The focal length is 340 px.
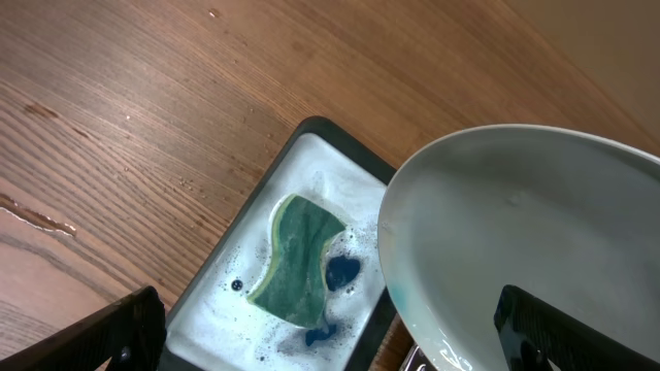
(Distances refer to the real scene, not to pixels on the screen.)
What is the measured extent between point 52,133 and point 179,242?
0.489 feet

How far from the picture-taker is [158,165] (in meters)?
0.323

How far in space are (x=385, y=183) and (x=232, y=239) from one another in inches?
7.12

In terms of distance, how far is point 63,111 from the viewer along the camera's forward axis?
11.95 inches

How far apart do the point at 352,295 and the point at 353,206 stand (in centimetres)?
9.6

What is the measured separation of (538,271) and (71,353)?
0.194 metres

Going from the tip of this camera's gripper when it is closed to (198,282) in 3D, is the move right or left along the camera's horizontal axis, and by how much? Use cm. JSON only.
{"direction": "left", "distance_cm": 12.4}

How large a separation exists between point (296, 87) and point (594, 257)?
31.6cm

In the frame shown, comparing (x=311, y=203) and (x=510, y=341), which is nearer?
(x=510, y=341)

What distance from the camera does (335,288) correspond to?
35.5 cm

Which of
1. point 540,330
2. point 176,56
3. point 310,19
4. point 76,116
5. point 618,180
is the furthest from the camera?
point 310,19

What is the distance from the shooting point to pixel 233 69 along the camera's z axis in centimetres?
36.1

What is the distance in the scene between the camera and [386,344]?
1.201 feet

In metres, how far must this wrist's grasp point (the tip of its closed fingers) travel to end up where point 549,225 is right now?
0.125

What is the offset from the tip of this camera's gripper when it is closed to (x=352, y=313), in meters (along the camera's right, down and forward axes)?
(0.024, 0.102, 0.261)

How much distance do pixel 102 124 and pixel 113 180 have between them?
55mm

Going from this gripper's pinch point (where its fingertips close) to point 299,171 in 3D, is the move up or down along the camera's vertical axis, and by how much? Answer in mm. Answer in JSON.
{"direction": "up", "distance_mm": 50}

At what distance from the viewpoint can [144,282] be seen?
30.4 cm

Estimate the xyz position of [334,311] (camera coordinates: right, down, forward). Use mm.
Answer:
(4, 131, 350)

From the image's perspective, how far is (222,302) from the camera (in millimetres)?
317

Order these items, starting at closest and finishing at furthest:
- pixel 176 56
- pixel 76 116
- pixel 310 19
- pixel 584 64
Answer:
pixel 76 116 → pixel 176 56 → pixel 310 19 → pixel 584 64

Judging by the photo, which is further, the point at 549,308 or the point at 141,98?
the point at 141,98

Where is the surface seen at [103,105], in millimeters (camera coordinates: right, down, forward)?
(-216, -77, 315)

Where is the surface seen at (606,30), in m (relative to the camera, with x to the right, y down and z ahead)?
(0.410, -0.232, 0.491)

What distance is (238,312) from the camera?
32.1 centimetres

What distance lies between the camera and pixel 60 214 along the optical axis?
29.1 cm

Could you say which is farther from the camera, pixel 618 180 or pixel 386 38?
pixel 386 38
